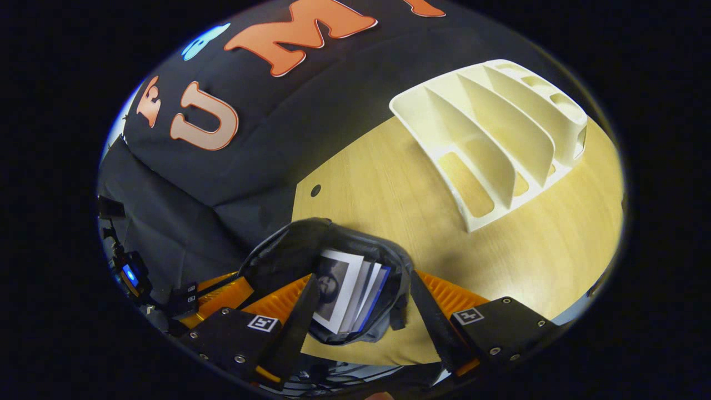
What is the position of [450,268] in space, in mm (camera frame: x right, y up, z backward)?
(152, -118, -244)

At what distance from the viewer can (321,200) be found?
60.1cm

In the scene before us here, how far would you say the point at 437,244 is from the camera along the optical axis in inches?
11.12

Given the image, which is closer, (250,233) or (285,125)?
(285,125)

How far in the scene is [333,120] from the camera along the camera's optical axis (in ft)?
1.764

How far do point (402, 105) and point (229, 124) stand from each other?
1.792 feet

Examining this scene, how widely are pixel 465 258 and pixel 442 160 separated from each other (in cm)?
23.3

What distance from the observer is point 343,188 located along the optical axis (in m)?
0.555

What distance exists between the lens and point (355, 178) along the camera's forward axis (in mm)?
538

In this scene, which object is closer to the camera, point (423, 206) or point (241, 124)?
point (423, 206)

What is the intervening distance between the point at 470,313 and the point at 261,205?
102.3cm

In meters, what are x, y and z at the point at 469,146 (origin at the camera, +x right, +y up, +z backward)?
(0.201, 0.119, -0.258)

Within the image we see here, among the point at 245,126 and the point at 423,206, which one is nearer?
the point at 423,206

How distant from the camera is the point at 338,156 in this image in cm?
67.1

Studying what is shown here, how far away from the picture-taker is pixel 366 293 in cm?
25.7

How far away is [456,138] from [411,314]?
38.5cm

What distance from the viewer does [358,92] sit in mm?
449
